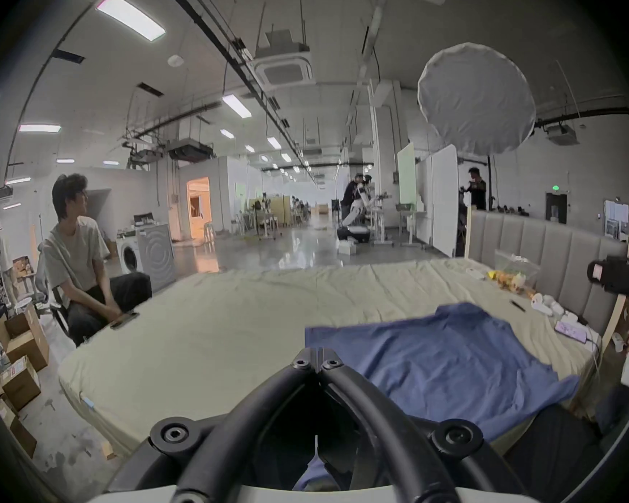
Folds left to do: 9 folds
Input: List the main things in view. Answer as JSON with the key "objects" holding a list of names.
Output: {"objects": ["bed", "dark blue cloth", "headboard", "washing machine", "cardboard boxes", "seated person", "phone", "ceiling lights", "black gripper"]}
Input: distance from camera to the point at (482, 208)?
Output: 331 cm
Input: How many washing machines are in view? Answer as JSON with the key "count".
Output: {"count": 1}
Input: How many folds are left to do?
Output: There are 9 folds left to do.
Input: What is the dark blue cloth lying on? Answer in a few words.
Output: On the bed
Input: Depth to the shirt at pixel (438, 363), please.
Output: 40 cm
